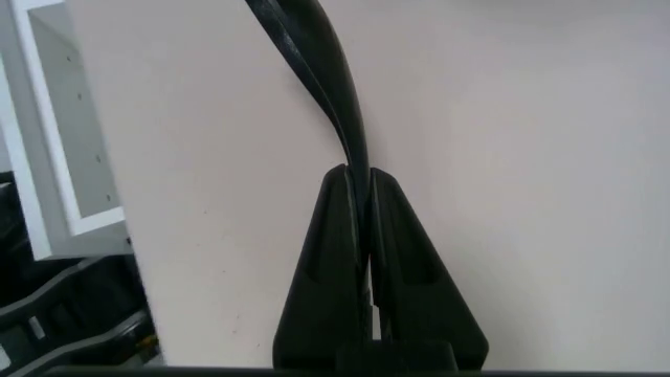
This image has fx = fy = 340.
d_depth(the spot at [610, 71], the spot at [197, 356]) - 6.9 cm
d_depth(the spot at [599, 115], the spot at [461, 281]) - 3.4 cm
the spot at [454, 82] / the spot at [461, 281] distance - 11.2 cm
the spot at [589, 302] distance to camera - 19.1 cm
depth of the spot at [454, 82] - 19.6 cm
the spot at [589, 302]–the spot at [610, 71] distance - 14.8 cm
